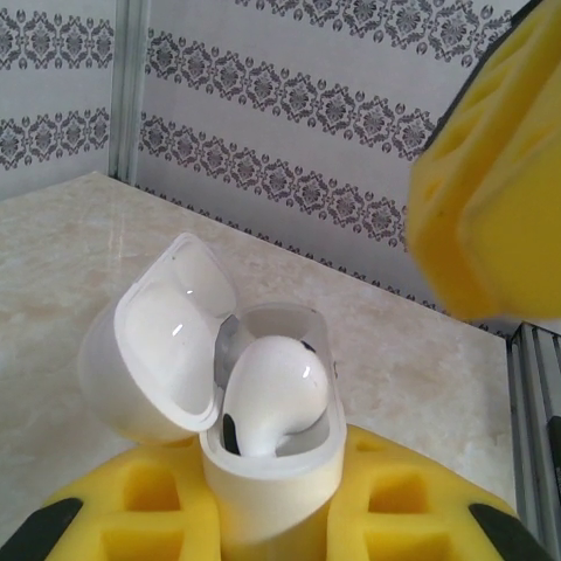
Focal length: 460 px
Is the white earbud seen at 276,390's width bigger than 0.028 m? nope
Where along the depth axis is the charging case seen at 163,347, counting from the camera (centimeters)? about 6.7 cm
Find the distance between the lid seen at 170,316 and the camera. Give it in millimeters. about 74 mm
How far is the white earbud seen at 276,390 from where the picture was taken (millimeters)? about 64 mm
